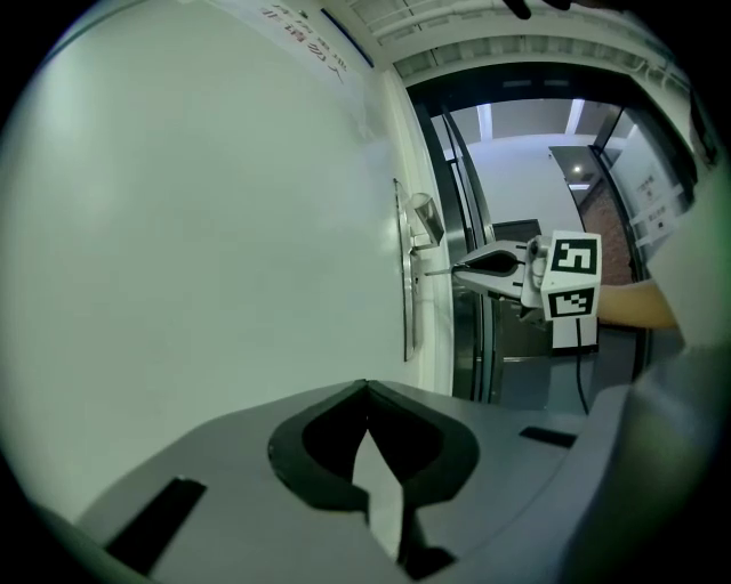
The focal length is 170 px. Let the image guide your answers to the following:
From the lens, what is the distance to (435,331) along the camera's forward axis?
325 millimetres

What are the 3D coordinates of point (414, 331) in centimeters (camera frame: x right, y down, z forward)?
(8.4, 6.4, 27.7)

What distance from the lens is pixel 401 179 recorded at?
1.069 ft

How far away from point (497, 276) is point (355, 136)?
10.90 inches

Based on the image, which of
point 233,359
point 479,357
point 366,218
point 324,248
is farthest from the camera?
point 479,357

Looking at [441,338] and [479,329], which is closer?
[441,338]

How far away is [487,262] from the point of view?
23.0cm

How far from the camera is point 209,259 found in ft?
0.223

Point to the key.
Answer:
(435, 273)

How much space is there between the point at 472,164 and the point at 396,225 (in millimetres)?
677

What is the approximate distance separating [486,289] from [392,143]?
14.42 inches

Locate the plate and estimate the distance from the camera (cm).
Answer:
(406, 286), 27.5 cm

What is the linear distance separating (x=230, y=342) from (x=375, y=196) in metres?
0.235

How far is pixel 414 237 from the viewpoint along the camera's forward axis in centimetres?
29.1

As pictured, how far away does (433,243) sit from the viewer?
0.270m

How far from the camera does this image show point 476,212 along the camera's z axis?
1.855 feet

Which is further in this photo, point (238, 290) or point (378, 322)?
point (378, 322)

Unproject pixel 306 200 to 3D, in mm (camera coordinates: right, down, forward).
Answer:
(-46, -75, 125)

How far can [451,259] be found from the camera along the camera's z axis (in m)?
0.561
